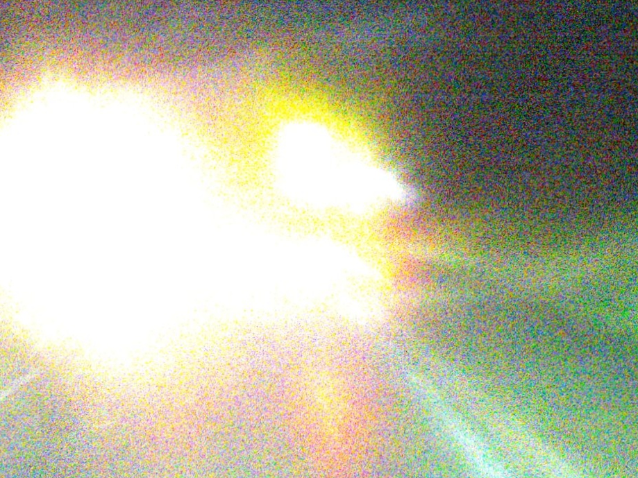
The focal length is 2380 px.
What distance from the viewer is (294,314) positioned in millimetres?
25534

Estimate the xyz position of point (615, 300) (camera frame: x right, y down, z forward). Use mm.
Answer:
(3963, 818, 31847)

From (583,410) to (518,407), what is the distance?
630mm

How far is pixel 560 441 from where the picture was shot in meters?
14.8

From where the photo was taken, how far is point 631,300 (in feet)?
104

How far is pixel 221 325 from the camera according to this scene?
25563 mm

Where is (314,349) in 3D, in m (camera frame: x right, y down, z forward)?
(-0.05, 1.18, 25.51)

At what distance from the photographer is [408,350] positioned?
83.8ft

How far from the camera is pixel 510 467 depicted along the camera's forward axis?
14076 millimetres

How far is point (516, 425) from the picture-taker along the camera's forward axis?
1658cm

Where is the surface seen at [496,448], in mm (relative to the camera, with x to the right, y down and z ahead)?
(1119, 1318, 15079)

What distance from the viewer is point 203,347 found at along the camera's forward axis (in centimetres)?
2540

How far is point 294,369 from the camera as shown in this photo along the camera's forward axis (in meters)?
25.5
